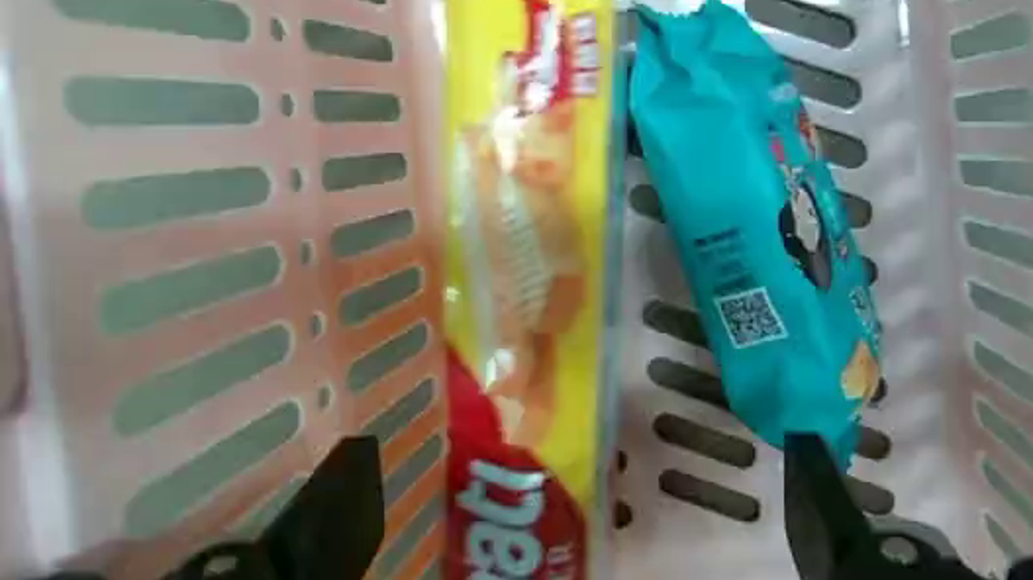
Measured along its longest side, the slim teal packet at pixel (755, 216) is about 5 in.
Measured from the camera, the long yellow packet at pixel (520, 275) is 6 in away.
